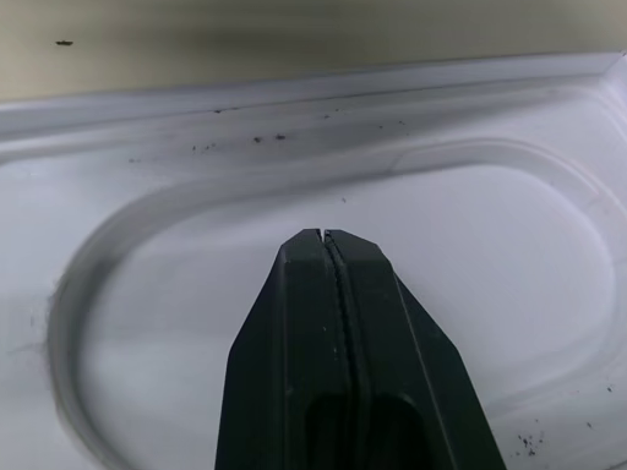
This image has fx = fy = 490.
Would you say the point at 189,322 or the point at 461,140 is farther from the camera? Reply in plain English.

The point at 461,140 is more distant.

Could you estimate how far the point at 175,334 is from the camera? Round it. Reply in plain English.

It's 9 cm away.

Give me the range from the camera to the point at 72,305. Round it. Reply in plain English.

Its depth is about 9 cm.

